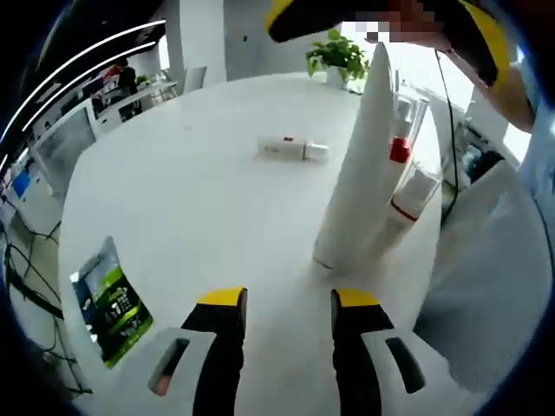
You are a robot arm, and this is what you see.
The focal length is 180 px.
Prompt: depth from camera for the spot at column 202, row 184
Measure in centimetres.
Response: 25.9 centimetres

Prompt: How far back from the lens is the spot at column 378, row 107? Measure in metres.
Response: 0.080 metres

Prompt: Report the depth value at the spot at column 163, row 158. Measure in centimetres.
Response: 31.7 centimetres

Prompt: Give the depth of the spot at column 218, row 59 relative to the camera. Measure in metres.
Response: 2.047 metres

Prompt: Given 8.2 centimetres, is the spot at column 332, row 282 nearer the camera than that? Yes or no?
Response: no

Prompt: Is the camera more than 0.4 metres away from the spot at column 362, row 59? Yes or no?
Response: yes

